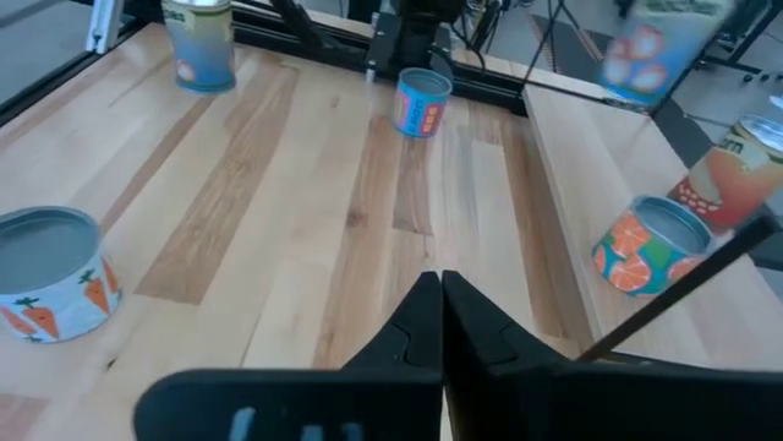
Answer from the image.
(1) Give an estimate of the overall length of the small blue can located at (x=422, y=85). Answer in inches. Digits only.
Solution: 3.4
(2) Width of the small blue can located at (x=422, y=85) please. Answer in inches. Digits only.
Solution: 2.4
